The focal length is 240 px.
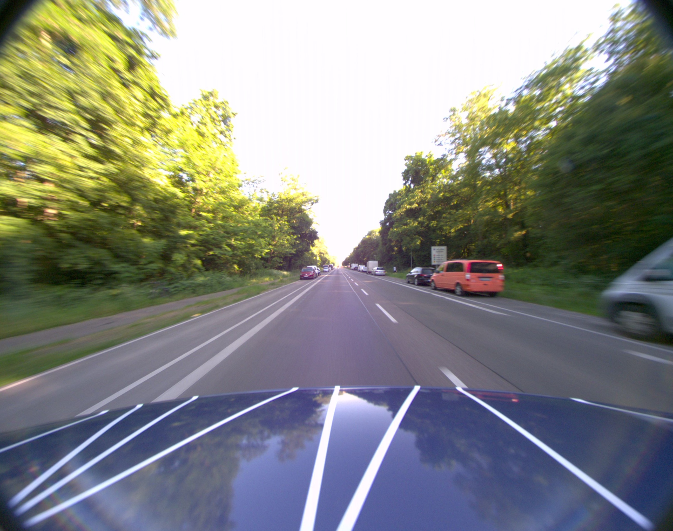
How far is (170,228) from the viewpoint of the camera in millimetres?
13827

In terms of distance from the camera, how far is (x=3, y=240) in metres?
7.89

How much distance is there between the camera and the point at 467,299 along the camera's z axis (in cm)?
1137

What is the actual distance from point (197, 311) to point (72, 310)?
4.15m

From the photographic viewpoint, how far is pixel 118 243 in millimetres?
11364

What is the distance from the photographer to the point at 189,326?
7220mm

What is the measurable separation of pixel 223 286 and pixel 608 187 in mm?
22295

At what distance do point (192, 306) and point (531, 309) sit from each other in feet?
46.7

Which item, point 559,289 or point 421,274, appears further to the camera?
point 421,274

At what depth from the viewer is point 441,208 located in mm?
40315

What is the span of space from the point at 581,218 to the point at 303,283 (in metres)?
19.5

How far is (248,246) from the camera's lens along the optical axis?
2460 centimetres

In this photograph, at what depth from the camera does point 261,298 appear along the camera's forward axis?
13.1 m

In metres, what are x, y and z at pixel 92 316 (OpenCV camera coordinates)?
(-8.87, 1.77, 8.55)

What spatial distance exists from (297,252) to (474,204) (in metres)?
29.6

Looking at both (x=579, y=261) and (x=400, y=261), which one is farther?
(x=400, y=261)

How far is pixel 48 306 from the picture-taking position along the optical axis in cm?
844

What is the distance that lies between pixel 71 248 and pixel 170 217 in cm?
442

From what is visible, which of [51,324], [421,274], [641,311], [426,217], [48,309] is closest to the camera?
[641,311]

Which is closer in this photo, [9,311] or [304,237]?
[9,311]

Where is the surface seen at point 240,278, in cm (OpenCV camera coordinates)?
(-1083, 113, 2631)

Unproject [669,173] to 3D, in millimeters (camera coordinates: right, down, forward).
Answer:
(13572, -3859, 9673)

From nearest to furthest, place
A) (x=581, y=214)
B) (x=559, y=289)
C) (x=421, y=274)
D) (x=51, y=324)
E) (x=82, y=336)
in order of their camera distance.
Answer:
(x=82, y=336), (x=51, y=324), (x=581, y=214), (x=559, y=289), (x=421, y=274)
